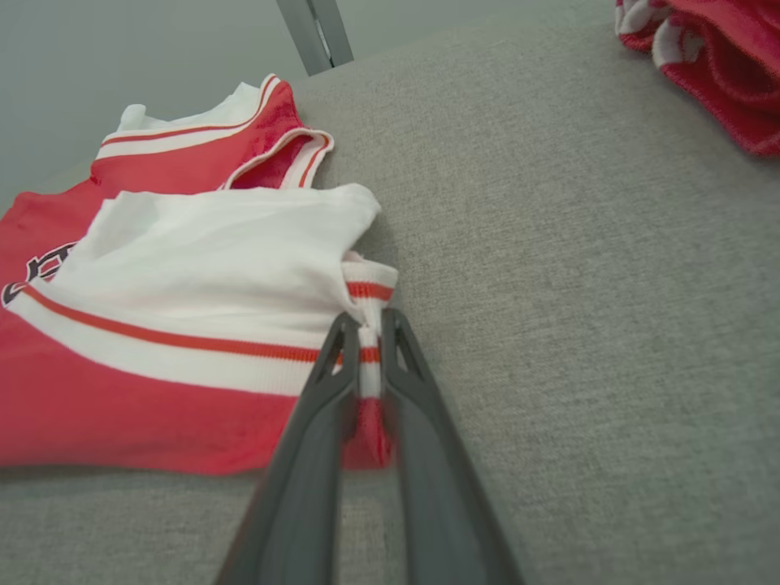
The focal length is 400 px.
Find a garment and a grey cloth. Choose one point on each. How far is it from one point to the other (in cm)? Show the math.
Garment: pixel (140, 366), depth ≈ 13.2 cm
Grey cloth: pixel (634, 265), depth ≈ 13.0 cm
Difference in the image plane ≈ 16.7 cm
Depth difference = 13.2 - 13.0 = 0.2 cm
Distance = √(difference in the image plane² + depth difference²) = √(16.7² + 0.2²) = 16.7 cm
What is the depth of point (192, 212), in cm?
16.5
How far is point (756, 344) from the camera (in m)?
0.106
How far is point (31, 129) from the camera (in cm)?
65.3
